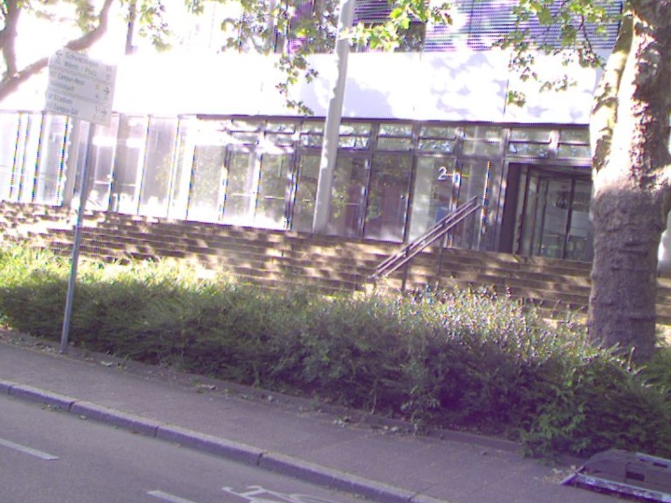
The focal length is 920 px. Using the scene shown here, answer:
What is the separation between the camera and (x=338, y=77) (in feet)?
67.3

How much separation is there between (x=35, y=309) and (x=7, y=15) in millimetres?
6079

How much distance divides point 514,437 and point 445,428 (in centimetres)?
71

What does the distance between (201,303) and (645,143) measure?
5556 millimetres

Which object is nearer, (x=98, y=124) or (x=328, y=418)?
(x=328, y=418)

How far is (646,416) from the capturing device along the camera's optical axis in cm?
789

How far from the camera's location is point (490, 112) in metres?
22.7

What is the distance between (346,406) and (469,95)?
1499cm

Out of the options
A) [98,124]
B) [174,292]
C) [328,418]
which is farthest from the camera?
[174,292]

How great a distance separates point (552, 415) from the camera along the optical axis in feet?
27.0

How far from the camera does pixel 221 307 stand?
36.2 ft

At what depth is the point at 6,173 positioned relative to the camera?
110ft

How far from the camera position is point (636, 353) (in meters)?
8.43

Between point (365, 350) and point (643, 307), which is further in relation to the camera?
point (365, 350)

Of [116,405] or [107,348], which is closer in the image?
[116,405]

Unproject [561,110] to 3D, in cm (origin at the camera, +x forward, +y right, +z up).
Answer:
(2177, 534, 319)

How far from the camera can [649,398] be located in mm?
7853

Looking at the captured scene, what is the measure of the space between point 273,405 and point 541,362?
2.86 m

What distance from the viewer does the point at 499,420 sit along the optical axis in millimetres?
8714

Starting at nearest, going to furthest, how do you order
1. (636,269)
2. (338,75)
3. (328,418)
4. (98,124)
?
(636,269), (328,418), (98,124), (338,75)

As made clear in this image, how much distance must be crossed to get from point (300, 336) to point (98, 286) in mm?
3471

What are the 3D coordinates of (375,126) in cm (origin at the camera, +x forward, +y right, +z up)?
(2470, 107, 322)

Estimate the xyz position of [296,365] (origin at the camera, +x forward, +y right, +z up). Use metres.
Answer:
(9.70, -0.41, -1.16)
